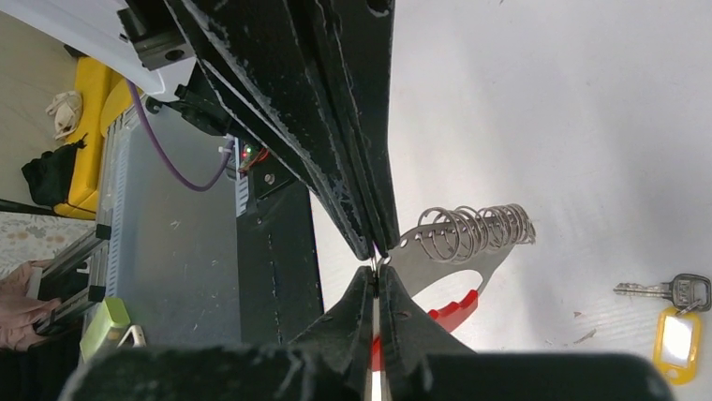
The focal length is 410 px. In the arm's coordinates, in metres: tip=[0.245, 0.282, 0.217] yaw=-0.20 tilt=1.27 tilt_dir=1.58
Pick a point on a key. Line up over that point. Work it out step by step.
Key: pixel (688, 290)
Where the gripper would land: (528, 319)
Error right in the image ≈ 0.103 m
Error up in the image ≈ 0.012 m
Image right, in the arm's axes = (cos(yaw), sin(yaw)) = (cos(-0.20), sin(-0.20)) = (0.980, -0.199)
Image up, in the arm's axes = (-sin(yaw), cos(yaw)) = (0.199, 0.980)
Move = error right × image right + error up × image up = 0.103 × (0.980, -0.199) + 0.012 × (0.199, 0.980) = (0.103, -0.009) m
Goal = tip + move = (0.245, 0.282) + (0.103, -0.009) = (0.348, 0.273) m
Length of the move = √(0.103² + (-0.009)²) = 0.103 m
Already lined up (within 0.02 m)? 0.103 ≥ 0.02, so no
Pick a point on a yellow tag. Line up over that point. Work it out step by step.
Yellow tag: pixel (679, 330)
Where the gripper would land: (528, 319)
Error right in the image ≈ 0.094 m
Error up in the image ≈ -0.013 m
Image right, in the arm's axes = (cos(yaw), sin(yaw)) = (cos(-0.20), sin(-0.20)) = (0.980, -0.199)
Image up, in the arm's axes = (-sin(yaw), cos(yaw)) = (0.199, 0.980)
Move = error right × image right + error up × image up = 0.094 × (0.980, -0.199) + (-0.013) × (0.199, 0.980) = (0.090, -0.031) m
Goal = tip + move = (0.245, 0.282) + (0.090, -0.031) = (0.335, 0.251) m
Length of the move = √(0.090² + (-0.031)²) = 0.095 m
Already lined up (within 0.02 m)? 0.095 ≥ 0.02, so no
